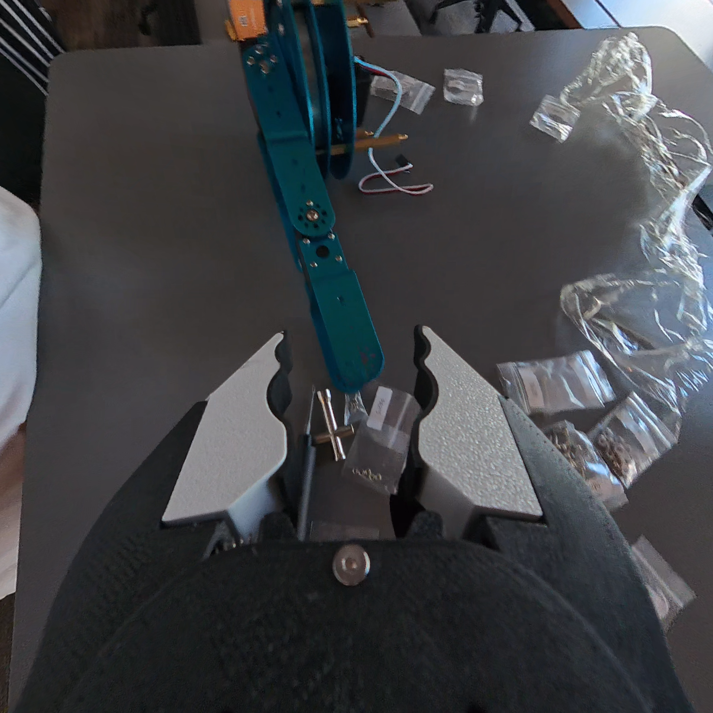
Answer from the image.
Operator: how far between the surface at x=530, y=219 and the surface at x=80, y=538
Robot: roughly 40.3 cm
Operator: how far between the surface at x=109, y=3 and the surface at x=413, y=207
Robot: roughly 321.3 cm
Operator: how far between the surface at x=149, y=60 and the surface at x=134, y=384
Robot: roughly 33.4 cm
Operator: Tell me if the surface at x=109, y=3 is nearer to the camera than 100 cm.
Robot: No
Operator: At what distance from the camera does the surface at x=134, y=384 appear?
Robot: 19.8 cm or so.
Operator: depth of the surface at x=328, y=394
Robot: It's about 20.0 cm away.
